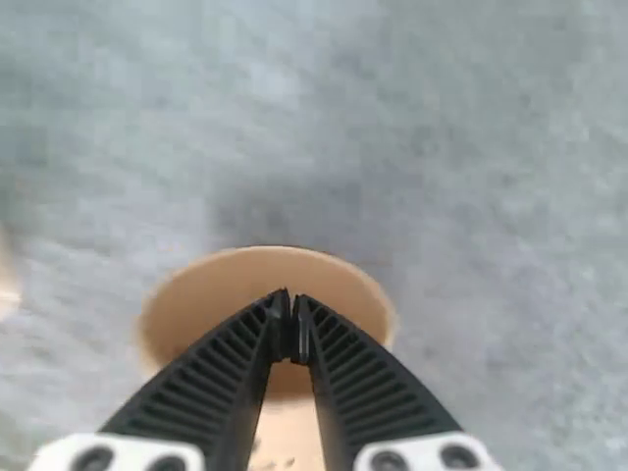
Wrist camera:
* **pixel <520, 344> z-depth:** 17.6 cm
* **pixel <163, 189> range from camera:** 16.3 cm
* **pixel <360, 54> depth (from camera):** 14.7 cm
